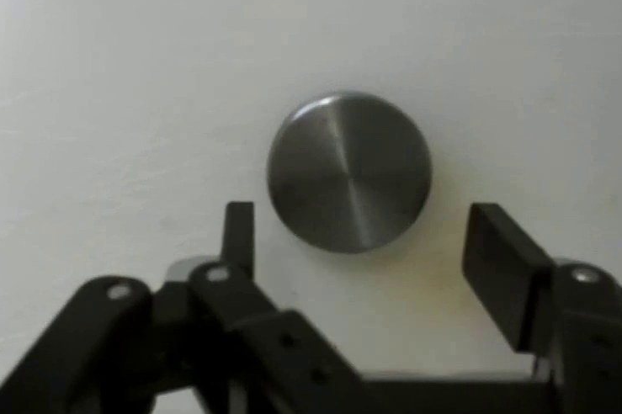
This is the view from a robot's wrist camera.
| the lid-like metal disc at (350, 173) camera distance | 6.5 inches |
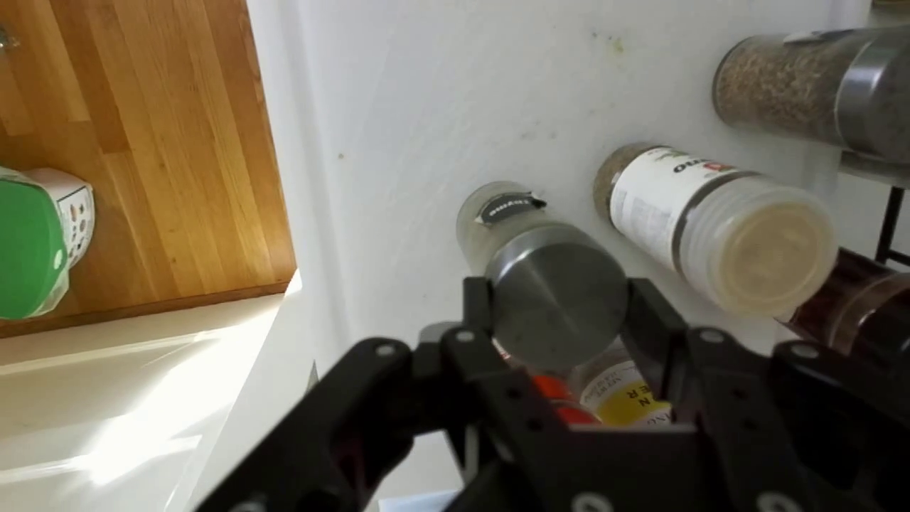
| the cream-lidded bottle at (761, 245) camera distance | 6.4 inches |
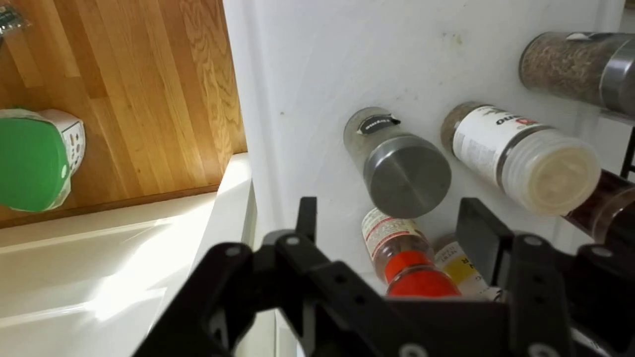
| the white-capped bottle at (520, 153) camera distance | 7.7 inches |
